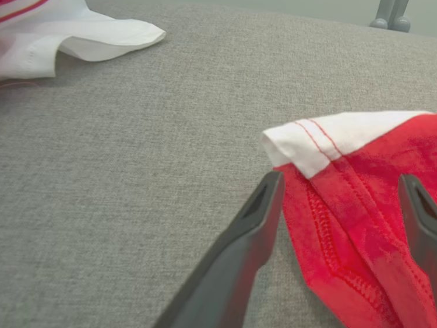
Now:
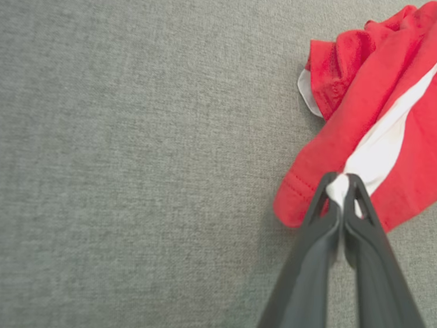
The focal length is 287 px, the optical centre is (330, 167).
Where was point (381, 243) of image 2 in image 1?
on the gripper
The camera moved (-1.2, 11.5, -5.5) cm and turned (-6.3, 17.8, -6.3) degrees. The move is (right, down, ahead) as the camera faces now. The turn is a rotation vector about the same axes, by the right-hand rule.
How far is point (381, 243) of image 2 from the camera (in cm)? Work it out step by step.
Same point in image 1: it moves with the camera, so can't triangulate
Depth ≈ 7.2 cm
